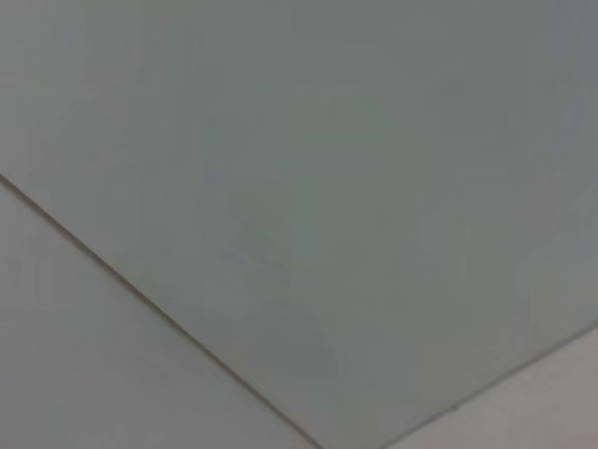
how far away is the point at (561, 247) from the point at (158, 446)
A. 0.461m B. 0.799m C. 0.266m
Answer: C. 0.266m
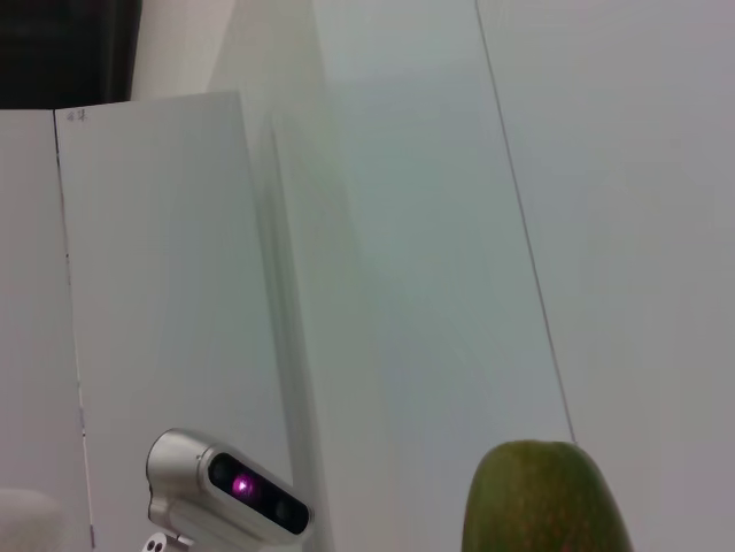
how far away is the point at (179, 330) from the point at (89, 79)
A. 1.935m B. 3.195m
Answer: B. 3.195m
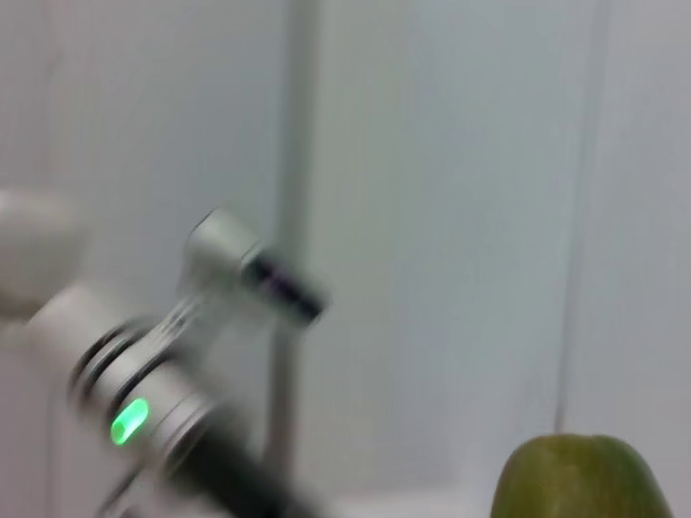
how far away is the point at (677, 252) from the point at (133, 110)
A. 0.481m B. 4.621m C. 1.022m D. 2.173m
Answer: C. 1.022m
